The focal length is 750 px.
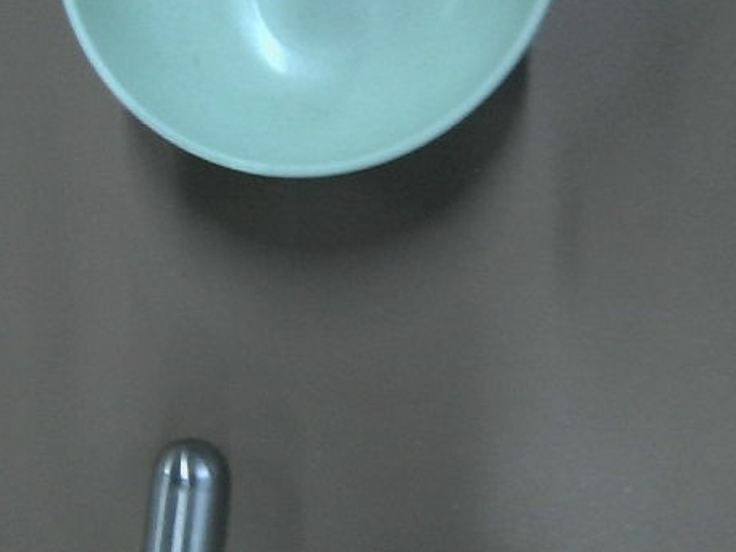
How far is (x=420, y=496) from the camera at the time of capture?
0.25m

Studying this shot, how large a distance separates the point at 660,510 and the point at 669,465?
0.01 metres

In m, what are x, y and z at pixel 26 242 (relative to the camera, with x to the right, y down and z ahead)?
(-0.120, -0.012, 0.263)

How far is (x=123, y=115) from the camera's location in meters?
0.26

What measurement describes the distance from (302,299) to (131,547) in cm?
10.7

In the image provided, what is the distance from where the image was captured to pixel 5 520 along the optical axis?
0.27m

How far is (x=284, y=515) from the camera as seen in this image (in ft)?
0.85

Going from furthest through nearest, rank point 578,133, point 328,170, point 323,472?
point 323,472, point 578,133, point 328,170

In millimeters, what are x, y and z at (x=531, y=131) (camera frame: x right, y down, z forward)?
(53, -47, 238)

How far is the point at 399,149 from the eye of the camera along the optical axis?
188 millimetres

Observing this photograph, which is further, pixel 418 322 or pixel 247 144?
pixel 418 322

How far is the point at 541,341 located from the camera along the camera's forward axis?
0.800 feet

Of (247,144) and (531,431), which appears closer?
(247,144)

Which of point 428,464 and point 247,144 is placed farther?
point 428,464

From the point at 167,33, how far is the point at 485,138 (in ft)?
0.34

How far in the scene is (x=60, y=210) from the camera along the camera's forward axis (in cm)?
26.0

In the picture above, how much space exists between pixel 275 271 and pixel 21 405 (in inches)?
4.09

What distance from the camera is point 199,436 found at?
0.857 ft

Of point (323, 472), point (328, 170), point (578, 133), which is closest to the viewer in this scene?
point (328, 170)

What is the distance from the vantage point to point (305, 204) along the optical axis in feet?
0.82

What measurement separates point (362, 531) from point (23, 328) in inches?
5.43

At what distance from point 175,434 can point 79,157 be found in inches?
4.01

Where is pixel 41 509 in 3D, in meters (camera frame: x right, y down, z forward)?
(-0.116, 0.083, 0.270)
